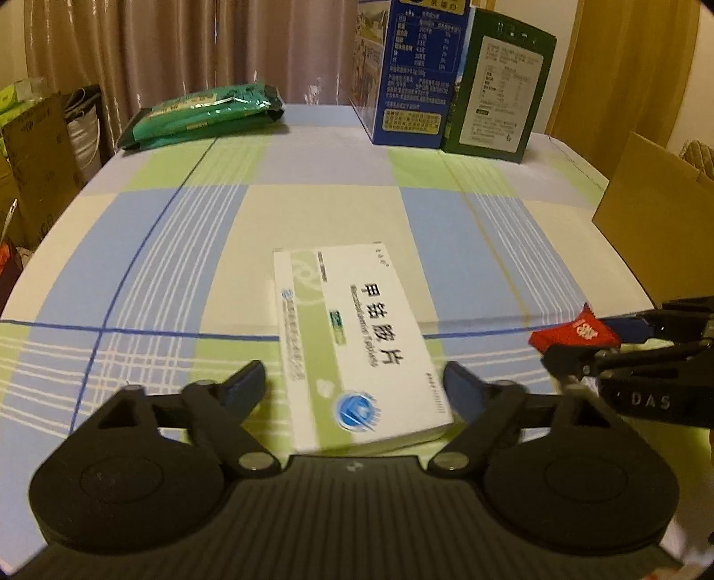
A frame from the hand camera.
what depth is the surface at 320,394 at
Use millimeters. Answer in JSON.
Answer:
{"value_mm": 135}
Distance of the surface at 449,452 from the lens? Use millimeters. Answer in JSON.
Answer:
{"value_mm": 63}
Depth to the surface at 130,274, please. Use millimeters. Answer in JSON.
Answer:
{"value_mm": 204}
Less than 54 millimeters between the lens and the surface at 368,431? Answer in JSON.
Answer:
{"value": false}
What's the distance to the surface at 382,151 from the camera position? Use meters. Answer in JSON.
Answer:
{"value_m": 0.376}
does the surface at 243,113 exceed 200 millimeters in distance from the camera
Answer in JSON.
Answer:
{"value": true}
